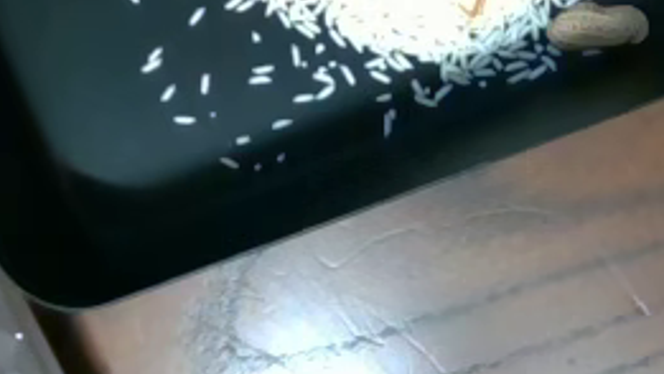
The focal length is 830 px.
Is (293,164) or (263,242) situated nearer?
(263,242)

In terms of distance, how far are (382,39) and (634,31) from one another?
0.07 meters

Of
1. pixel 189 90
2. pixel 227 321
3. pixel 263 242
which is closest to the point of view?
pixel 263 242

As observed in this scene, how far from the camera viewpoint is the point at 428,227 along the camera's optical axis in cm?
26.5

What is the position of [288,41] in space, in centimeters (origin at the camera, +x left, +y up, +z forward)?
(1.3, 4.5, 25.0)

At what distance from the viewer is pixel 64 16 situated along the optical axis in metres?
0.25

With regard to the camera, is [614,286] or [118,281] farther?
[614,286]

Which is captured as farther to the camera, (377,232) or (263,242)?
(377,232)

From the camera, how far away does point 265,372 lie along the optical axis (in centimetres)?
28.0

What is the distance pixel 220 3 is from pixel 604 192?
5.20 inches

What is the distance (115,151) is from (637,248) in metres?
0.17

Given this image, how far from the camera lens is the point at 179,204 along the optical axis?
0.26m

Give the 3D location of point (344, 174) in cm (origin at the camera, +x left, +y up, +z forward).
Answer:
(-0.4, 0.4, 25.3)

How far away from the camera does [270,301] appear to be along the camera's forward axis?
27.4 centimetres

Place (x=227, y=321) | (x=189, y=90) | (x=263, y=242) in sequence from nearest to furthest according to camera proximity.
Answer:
(x=263, y=242) < (x=189, y=90) < (x=227, y=321)

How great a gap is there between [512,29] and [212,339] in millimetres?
139

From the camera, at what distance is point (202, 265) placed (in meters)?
0.23

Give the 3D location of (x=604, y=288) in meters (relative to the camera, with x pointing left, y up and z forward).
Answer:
(-0.085, -0.032, 0.267)

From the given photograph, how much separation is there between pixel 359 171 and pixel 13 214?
103 millimetres

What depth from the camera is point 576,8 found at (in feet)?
0.80

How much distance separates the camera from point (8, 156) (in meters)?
0.25

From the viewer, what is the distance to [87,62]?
0.26 meters

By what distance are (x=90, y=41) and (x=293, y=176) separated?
7.7 cm
